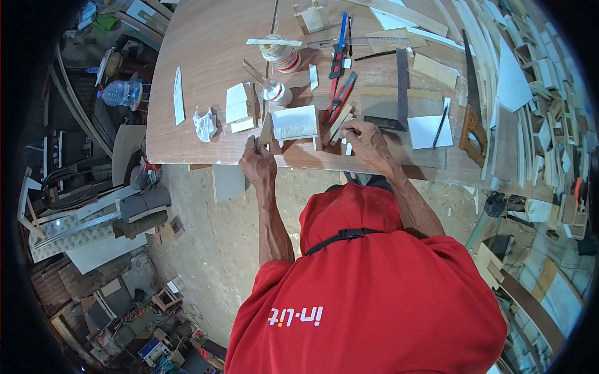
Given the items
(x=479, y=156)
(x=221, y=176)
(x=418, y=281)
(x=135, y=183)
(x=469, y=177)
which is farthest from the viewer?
(x=135, y=183)

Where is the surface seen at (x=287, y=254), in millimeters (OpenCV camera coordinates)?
(-47, 130, 391)

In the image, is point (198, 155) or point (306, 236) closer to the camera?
point (306, 236)

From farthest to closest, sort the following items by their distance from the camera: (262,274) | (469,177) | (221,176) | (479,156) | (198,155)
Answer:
(221,176), (198,155), (469,177), (479,156), (262,274)

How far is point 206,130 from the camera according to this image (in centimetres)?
56.3

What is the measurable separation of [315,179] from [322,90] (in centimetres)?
88.3

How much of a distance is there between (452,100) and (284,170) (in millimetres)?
1174

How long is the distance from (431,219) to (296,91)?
47.9 cm

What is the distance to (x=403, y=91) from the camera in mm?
411

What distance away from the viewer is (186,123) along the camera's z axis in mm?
636

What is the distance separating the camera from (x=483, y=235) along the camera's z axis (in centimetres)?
109.7

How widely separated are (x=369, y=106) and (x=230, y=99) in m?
0.419

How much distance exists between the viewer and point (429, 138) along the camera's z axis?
41.5cm

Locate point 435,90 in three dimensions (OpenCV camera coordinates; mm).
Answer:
(355, -291, 397)

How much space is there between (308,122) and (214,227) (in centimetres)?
166.9

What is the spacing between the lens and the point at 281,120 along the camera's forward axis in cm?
47.0

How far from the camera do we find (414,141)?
431mm

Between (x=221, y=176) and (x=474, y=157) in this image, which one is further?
(x=221, y=176)

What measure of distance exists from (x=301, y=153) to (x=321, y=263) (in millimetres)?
340

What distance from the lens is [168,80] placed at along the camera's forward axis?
62.6cm

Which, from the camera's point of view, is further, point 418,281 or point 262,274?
point 262,274

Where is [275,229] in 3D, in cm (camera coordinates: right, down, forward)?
(-7.2, 7.6, 39.8)

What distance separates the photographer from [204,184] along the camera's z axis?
1657mm
